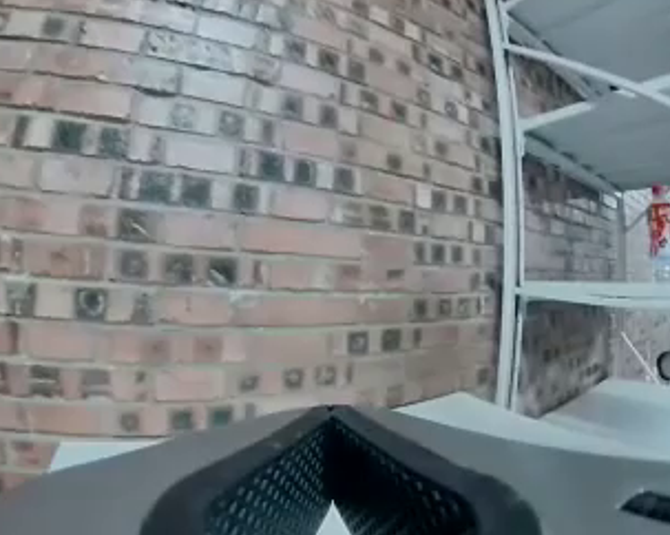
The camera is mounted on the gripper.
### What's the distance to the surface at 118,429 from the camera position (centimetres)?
44.6cm.

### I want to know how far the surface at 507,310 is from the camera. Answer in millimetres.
777mm.

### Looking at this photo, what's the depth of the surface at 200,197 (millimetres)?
497mm.

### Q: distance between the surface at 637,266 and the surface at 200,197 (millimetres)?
1862mm.

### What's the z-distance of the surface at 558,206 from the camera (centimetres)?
100.1cm.

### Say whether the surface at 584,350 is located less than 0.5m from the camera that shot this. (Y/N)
N.

